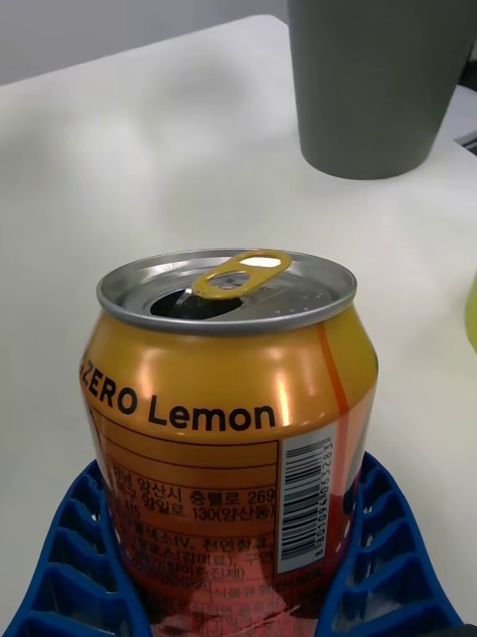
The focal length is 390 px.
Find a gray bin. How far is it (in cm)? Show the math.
Location: (373, 85)
Edges: (295, 90), (454, 90)
Size in pixels = 454 - 295 = 159 px
True size ≈ 16.0 cm
Depth = focal length * true size / size in pixels = 390 * 16.0 / 159 = 39.2 cm
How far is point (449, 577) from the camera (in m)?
0.21
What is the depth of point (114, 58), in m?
0.81
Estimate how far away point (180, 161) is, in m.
0.53
